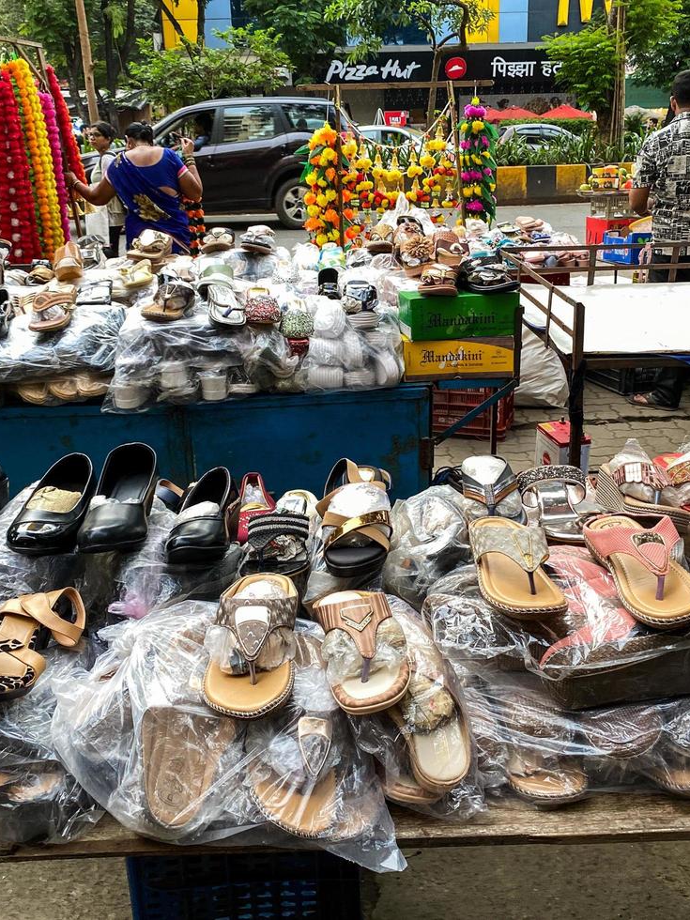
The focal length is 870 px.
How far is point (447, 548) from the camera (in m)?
2.041
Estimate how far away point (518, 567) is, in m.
1.766
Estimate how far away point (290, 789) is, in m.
1.511
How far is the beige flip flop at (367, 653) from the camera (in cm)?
159.5
